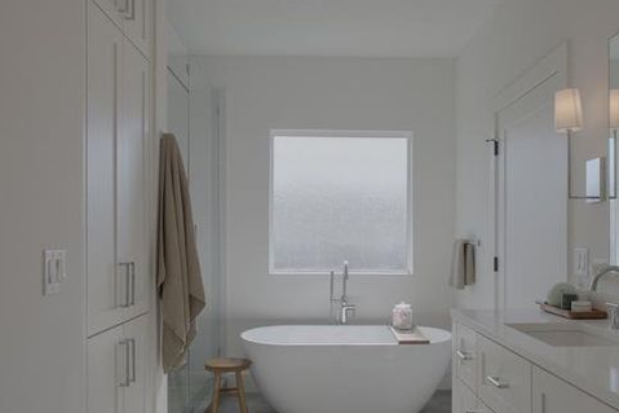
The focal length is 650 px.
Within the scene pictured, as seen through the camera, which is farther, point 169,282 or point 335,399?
point 335,399

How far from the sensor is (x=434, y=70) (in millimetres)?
5065

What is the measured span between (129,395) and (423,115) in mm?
3293

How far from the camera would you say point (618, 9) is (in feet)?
7.48

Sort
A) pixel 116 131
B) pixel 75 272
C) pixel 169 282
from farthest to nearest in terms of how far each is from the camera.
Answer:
pixel 169 282, pixel 116 131, pixel 75 272

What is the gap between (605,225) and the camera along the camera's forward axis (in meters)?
2.41

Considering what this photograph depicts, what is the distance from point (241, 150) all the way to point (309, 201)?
0.66 m

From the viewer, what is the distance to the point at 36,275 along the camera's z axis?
5.58 ft

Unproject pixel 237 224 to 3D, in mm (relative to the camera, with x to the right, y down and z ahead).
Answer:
(-548, 135, 4997)

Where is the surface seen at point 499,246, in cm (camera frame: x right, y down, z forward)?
(114, 24, 386)

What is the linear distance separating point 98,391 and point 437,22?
3.06 m

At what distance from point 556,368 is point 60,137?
1.45m

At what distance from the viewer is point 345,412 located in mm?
4119

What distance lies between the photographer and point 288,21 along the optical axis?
4.18m

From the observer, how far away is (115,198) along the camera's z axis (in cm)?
235

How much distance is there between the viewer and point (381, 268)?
5.11 m

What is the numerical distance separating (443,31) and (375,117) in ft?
3.10

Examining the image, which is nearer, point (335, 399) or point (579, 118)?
point (579, 118)

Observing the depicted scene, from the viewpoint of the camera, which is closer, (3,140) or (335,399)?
(3,140)

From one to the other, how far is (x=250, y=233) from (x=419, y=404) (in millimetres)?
1769

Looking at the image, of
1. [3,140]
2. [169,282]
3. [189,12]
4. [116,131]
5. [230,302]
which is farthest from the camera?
[230,302]

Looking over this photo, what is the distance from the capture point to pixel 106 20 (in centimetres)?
226

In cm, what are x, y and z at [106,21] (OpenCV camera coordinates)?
(-70, -64, 226)
